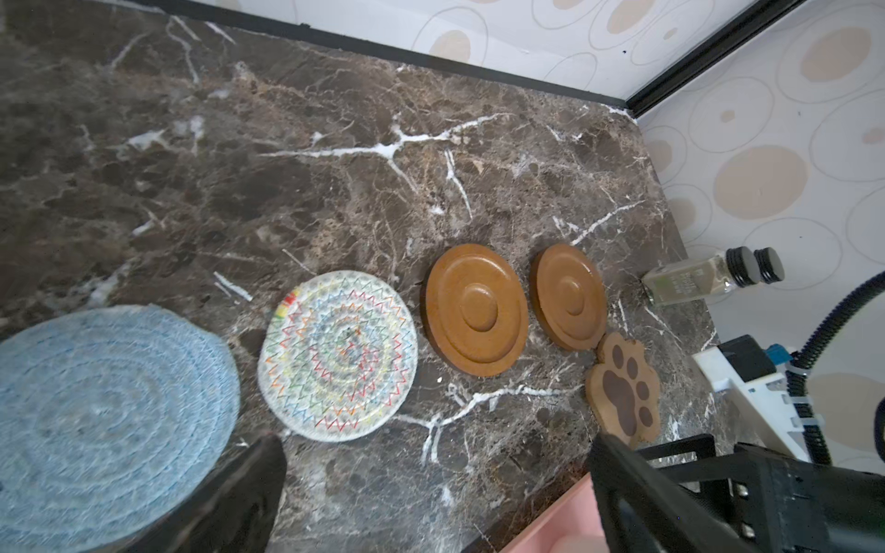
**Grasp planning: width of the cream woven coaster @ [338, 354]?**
approx. 10.3 cm

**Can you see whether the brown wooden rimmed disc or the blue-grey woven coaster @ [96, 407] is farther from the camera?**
the brown wooden rimmed disc

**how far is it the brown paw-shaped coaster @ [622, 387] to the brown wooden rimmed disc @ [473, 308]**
approx. 20.6 cm

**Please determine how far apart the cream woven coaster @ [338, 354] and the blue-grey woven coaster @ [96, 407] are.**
approx. 11.6 cm

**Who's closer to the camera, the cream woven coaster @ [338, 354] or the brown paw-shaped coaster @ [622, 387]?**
the cream woven coaster

